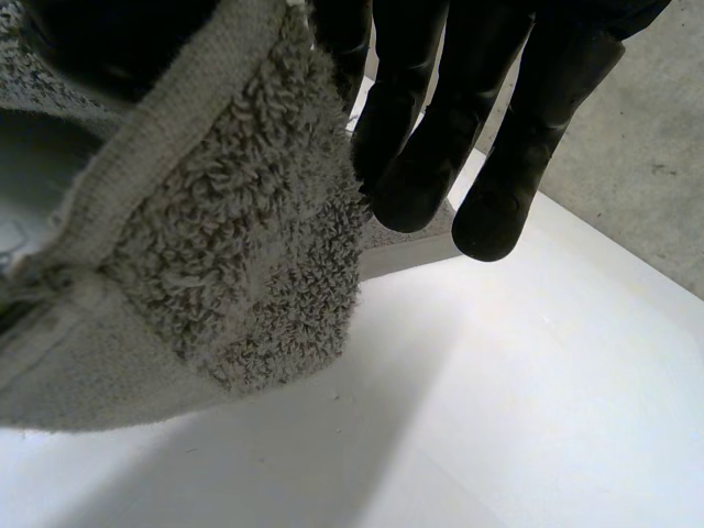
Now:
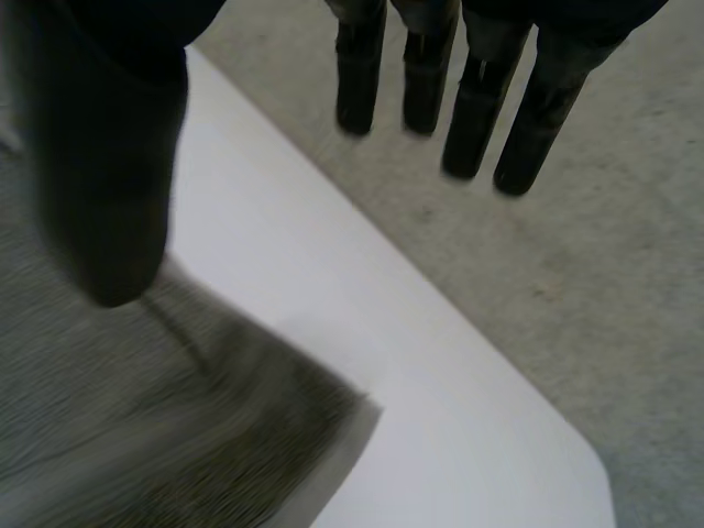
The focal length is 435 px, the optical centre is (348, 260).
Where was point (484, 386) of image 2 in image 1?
[614, 272]
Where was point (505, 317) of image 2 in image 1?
[620, 203]
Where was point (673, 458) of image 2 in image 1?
out of view
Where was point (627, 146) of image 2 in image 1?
out of view
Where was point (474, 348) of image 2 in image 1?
[591, 239]
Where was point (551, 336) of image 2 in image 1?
[679, 213]
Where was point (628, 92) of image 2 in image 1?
out of view
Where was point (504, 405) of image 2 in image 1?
[640, 289]
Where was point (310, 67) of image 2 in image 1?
out of view
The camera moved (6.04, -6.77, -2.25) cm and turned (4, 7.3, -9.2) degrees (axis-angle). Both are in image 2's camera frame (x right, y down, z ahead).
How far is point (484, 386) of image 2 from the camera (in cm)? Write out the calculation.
Match in image 1: (614, 272)
Lens distortion: small
Corrected for the turn = (614, 272) rotated by (-4, -7.3, 9.2) degrees = (538, 336)
Shift in x = 538 - 484 = 54 px
Pixels from centre = 538 - 348 = 190 px
Depth = (focal length * move right - pixels from centre * move ahead) / shift = (435 * 6.04 - 190 * (-2.25)) / 54 = (2627.4 - (-427.5)) / 54 = 3054.9 / 54 = 56.6 cm
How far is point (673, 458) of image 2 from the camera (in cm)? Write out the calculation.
Match in image 1: out of view, so can't triangulate
Estimated depth: about 59.4 cm
